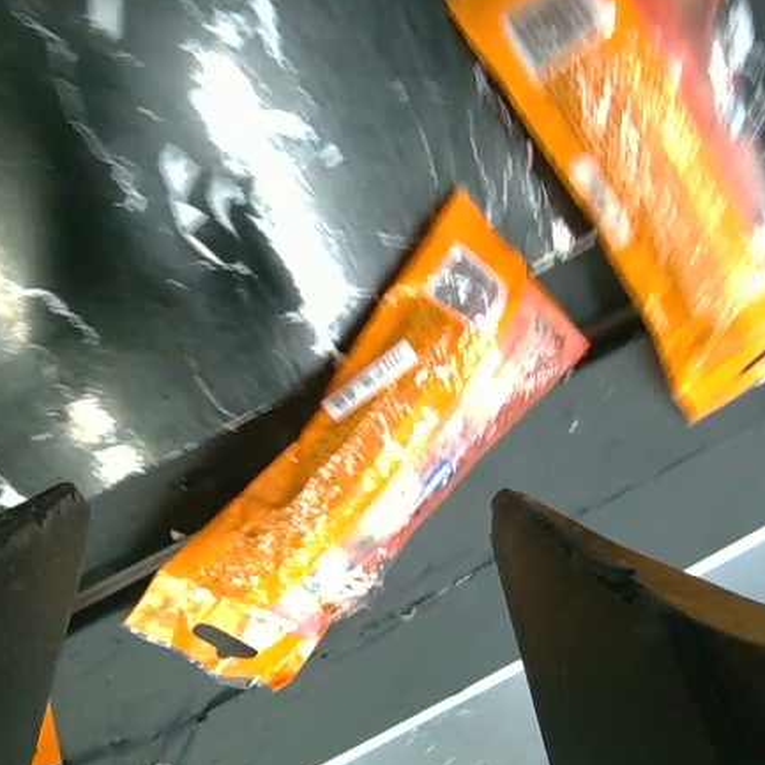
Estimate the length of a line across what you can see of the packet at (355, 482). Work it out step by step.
Physical size: about 17.9 cm
Endpoints: (208, 670), (525, 267)
Size in pixels = sqrt((525 - 208)^2 + (670 - 267)^2) = 513 px
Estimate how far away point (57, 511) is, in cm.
12.6
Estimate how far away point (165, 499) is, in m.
0.24
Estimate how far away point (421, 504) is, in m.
0.23
